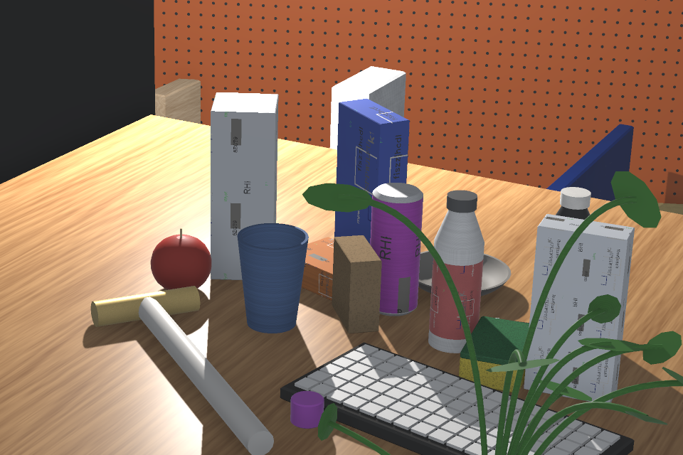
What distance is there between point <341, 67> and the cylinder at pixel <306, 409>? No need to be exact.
About 2.5 m.
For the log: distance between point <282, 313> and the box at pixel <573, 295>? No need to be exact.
About 0.3 m apart.
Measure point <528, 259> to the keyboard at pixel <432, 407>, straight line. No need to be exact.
The distance is about 0.4 m.
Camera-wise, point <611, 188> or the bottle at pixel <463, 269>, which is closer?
It's the bottle at pixel <463, 269>.
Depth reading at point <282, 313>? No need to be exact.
Depth: 1.6 m.
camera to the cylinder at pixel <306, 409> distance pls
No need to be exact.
It's roughly 1.4 m from the lens.
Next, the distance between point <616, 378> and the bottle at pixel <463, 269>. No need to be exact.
0.2 m
